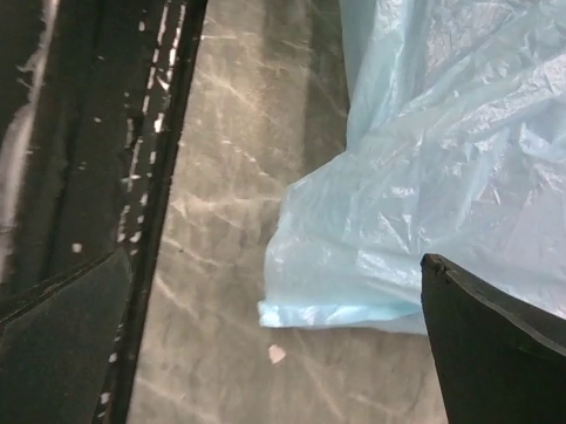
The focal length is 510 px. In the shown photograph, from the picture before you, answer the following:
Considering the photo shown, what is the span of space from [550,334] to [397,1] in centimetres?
17.1

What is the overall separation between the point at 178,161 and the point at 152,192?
0.070 ft

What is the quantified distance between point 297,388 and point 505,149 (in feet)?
0.55

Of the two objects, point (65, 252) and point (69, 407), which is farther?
point (65, 252)

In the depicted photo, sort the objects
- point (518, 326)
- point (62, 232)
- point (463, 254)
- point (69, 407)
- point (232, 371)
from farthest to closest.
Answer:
point (232, 371) > point (62, 232) > point (463, 254) > point (69, 407) > point (518, 326)

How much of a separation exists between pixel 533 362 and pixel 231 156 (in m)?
0.21

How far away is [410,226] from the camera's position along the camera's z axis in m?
0.21

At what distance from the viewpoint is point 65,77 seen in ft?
0.83

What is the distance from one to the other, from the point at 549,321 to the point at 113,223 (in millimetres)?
216

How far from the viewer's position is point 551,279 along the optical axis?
21.7 cm

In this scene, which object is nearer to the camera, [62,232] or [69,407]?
[69,407]

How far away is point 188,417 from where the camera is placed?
0.894 ft

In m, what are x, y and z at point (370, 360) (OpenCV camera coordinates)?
(0.051, 0.085, 0.294)

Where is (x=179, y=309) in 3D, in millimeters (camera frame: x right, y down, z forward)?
(-54, 52, 270)

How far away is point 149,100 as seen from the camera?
264 millimetres

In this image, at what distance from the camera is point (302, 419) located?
0.29m

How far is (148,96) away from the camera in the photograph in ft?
0.86

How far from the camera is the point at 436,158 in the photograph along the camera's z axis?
20.4 cm

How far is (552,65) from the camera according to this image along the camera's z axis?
0.669 ft

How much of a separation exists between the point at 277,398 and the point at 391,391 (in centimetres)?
6.8

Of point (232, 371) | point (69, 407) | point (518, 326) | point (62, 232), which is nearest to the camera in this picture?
point (518, 326)

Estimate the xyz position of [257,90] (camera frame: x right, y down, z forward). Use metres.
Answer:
(-0.014, -0.066, 0.277)

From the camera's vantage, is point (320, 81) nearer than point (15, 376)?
No
